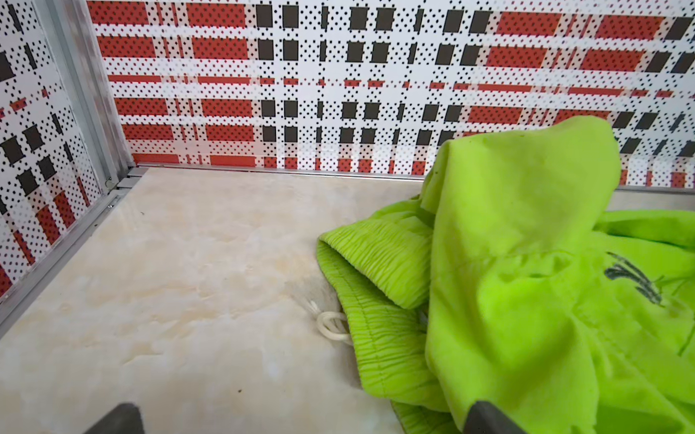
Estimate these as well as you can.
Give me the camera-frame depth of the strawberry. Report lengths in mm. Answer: not in view
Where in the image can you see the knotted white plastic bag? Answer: not in view
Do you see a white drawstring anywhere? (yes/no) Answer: yes
